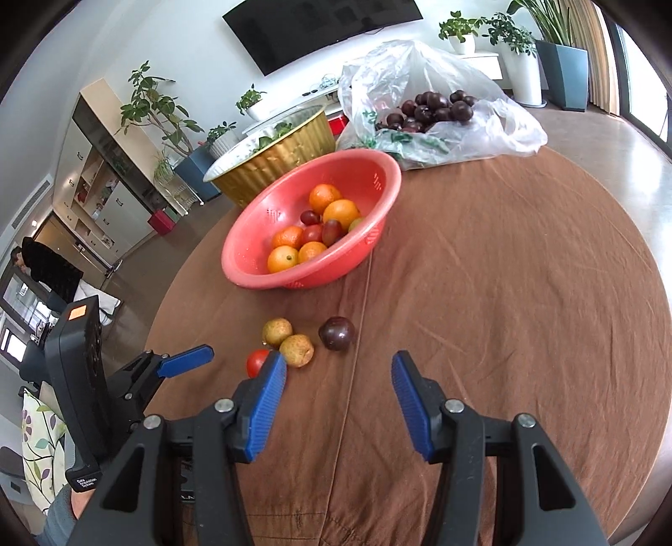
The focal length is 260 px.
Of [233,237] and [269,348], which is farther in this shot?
[233,237]

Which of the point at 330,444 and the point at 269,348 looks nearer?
the point at 330,444

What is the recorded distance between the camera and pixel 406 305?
191mm

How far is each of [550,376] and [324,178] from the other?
0.303 metres

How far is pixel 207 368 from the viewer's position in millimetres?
246

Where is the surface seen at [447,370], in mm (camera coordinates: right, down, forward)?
(71, 51, 150)

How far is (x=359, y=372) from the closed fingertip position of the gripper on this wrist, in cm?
5.3

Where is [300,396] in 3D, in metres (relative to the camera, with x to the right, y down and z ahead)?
(-0.029, 0.080, 0.184)

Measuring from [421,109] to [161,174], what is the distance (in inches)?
113.99

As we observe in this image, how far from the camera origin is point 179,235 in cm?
223.5

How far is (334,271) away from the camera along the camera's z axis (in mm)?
202

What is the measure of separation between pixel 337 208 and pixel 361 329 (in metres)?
0.119

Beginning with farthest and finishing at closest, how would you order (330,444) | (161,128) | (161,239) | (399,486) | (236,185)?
(161,239), (161,128), (236,185), (330,444), (399,486)

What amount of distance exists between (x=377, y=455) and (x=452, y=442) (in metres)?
0.095

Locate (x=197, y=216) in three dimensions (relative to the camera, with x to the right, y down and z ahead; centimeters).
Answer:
(-143.0, -77.3, 227.2)

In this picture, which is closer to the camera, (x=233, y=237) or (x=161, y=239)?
(x=233, y=237)

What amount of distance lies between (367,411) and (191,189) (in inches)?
111.89

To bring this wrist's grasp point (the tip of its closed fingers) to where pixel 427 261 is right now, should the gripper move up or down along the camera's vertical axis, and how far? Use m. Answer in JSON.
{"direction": "up", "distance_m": 0.061}

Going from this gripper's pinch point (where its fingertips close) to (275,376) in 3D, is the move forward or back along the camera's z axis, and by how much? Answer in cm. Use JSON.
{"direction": "back", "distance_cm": 2.8}

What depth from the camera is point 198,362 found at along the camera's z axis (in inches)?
8.50

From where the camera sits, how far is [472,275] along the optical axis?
0.588 feet

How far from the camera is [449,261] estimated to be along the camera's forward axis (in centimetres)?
19.6

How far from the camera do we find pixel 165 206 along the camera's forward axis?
2518 millimetres

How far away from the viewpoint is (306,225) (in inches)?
11.90

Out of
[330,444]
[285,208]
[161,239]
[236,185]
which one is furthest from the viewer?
[161,239]

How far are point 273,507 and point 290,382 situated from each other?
104mm

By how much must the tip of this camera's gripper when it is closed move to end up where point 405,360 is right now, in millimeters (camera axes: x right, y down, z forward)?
(28, -7, -24)
